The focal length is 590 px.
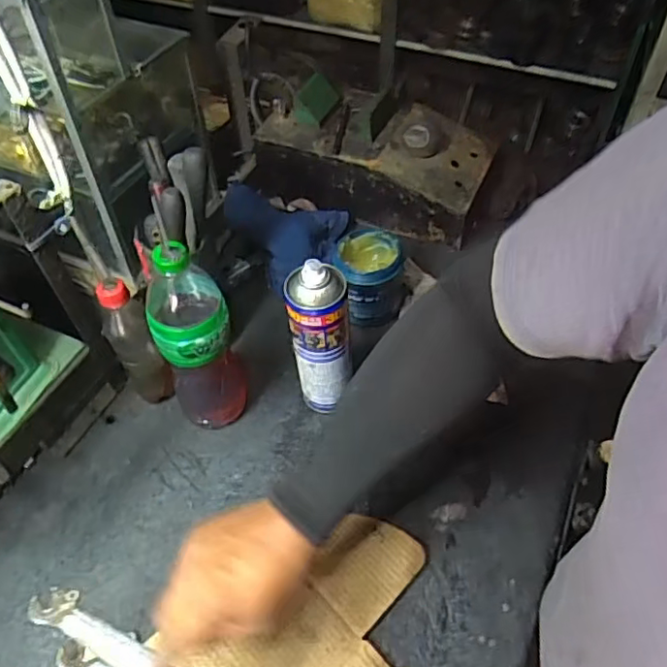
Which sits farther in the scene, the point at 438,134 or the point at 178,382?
the point at 438,134

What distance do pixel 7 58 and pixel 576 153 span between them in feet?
5.219

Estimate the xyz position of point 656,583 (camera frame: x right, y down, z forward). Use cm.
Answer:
(17.4, 13.4, 31.9)

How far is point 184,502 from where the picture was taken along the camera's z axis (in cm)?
66.8

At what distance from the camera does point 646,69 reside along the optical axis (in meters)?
1.251

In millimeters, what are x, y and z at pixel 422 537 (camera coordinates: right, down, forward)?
(96, 222, 645)

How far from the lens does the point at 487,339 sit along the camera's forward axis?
18.90 inches

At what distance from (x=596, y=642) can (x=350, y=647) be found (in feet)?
0.876

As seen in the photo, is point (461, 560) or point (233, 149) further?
point (233, 149)

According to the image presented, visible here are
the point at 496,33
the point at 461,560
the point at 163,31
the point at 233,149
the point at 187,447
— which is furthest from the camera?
the point at 496,33

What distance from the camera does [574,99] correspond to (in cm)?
158.2

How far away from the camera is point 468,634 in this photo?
0.589 meters

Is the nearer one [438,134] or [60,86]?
[60,86]

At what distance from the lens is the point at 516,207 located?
943 millimetres

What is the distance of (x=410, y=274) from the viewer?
0.855 metres

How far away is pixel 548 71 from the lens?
153.1 centimetres

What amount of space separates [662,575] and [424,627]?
338mm

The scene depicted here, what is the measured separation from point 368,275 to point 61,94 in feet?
1.318

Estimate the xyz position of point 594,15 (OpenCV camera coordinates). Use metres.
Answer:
(0.629, -0.764, 1.428)

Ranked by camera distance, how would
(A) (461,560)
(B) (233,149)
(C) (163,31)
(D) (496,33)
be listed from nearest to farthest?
(A) (461,560) → (C) (163,31) → (B) (233,149) → (D) (496,33)

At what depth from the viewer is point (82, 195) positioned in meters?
0.750

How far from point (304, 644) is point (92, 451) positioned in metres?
0.331

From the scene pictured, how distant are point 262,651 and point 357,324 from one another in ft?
1.342
